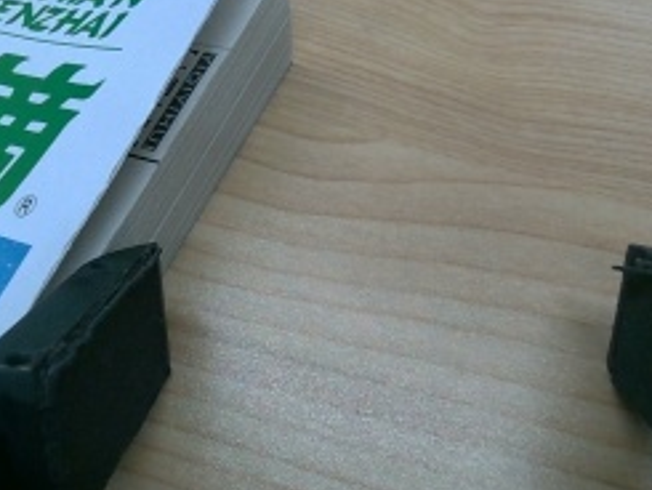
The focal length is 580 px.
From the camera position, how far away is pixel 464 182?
0.12 metres

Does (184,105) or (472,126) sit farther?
(472,126)

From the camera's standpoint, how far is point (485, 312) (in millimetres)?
106

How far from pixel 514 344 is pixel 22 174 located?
8.9 centimetres

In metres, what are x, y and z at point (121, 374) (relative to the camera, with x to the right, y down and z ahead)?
(-0.026, 0.016, 0.073)

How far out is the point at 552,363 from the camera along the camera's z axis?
101 millimetres

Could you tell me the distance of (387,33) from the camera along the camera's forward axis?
0.14m

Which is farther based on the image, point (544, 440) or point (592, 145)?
point (592, 145)

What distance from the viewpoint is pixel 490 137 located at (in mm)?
125

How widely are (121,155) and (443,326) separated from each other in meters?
0.06

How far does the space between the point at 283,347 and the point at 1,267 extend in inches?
1.83

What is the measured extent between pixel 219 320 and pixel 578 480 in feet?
0.22

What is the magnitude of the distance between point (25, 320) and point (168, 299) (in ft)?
0.14

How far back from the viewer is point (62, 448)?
2.42 inches

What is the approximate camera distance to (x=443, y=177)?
0.12 metres

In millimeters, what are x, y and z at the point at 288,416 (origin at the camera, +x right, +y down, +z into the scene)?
(-6, 29, 98)

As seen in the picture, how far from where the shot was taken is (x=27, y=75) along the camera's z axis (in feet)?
0.35

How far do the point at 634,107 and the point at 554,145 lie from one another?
2.3 cm

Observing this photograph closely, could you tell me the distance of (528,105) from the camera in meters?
0.13

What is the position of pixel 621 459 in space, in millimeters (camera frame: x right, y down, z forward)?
(48, 35, 93)

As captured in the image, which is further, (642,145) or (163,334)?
(642,145)
